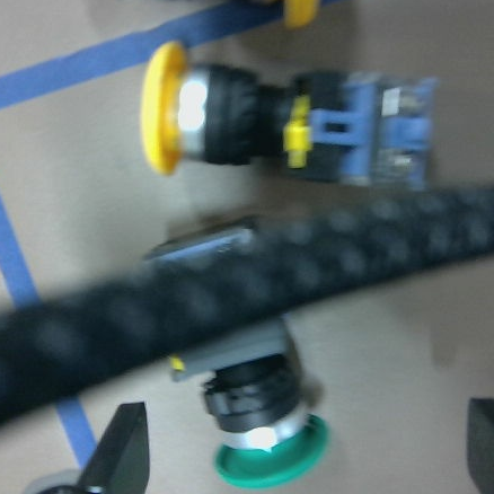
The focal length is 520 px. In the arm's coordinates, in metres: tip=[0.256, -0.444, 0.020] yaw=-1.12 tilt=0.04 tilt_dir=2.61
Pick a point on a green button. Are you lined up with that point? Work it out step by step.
Green button: at (266, 449)
Where the gripper would land: (302, 400)
Error right in the image ≈ -0.012 m
Error up in the image ≈ -0.015 m
Image right, in the arm's axes = (cos(yaw), sin(yaw)) = (cos(-1.12), sin(-1.12)) = (0.436, -0.900)
Image up, in the arm's axes = (-sin(yaw), cos(yaw)) = (0.900, 0.436)
Move = error right × image right + error up × image up = -0.012 × (0.436, -0.900) + (-0.015) × (0.900, 0.436) = (-0.019, 0.004) m
Goal = tip + move = (0.256, -0.444) + (-0.019, 0.004) = (0.237, -0.440) m
Distance to move = √((-0.019)² + 0.004²) = 0.019 m
Lined up (within 0.02 m)? 0.019 < 0.02, so yes
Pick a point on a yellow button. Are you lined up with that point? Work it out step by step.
Yellow button: at (169, 112)
Where the gripper would land: (302, 400)
Error right in the image ≈ -0.036 m
Error up in the image ≈ 0.092 m
Image right, in the arm's axes = (cos(yaw), sin(yaw)) = (cos(-1.12), sin(-1.12)) = (0.436, -0.900)
Image up, in the arm's axes = (-sin(yaw), cos(yaw)) = (0.900, 0.436)
Move = error right × image right + error up × image up = -0.036 × (0.436, -0.900) + 0.092 × (0.900, 0.436) = (0.067, 0.073) m
Goal = tip + move = (0.256, -0.444) + (0.067, 0.073) = (0.323, -0.371) m
Distance to move = √(0.067² + 0.073²) = 0.099 m
Lined up (within 0.02 m)? 0.099 ≥ 0.02, so no
